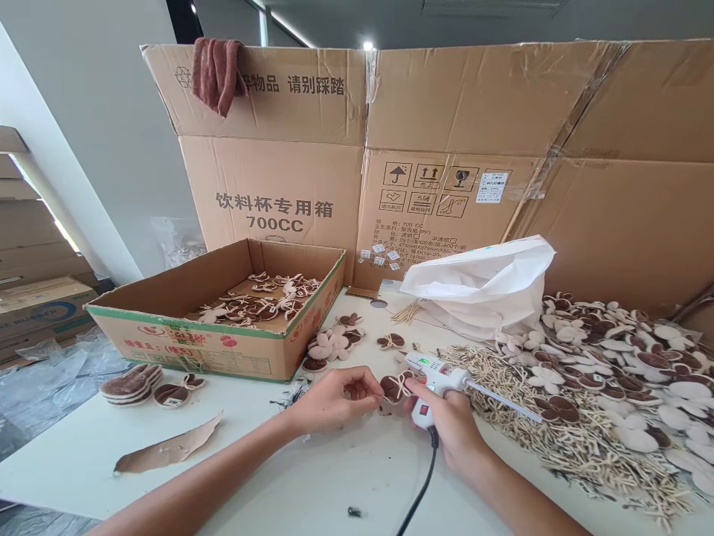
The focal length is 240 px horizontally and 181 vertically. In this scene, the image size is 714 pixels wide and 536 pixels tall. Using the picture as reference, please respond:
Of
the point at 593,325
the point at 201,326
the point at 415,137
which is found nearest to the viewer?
the point at 201,326

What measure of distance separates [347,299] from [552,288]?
0.578 meters

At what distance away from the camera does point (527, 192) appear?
0.506m

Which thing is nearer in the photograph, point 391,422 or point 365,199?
point 391,422

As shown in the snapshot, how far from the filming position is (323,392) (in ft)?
1.045

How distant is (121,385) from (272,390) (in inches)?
8.56

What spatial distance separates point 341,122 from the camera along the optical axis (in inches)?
20.12

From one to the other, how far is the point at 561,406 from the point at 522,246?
0.350m

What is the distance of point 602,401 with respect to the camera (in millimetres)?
407

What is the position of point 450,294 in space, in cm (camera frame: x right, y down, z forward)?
(19.7, 7.3, 49.0)

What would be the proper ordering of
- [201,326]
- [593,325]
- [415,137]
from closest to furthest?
[201,326], [415,137], [593,325]

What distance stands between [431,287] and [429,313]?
14.5 centimetres

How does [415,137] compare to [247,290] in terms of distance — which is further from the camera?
[247,290]

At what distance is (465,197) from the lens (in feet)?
1.790

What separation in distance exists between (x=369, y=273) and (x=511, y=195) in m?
0.434

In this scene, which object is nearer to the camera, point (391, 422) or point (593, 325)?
point (391, 422)

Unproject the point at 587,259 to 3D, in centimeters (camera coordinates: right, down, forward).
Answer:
(58.7, -2.8, 58.2)

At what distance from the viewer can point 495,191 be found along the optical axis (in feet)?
1.704

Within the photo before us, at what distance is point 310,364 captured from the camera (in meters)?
0.447

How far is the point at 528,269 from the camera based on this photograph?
1.244ft

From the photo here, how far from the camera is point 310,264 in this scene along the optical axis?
2.307 ft

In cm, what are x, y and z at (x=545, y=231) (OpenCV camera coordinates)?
(45.3, -11.6, 55.4)

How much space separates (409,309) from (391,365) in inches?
8.83
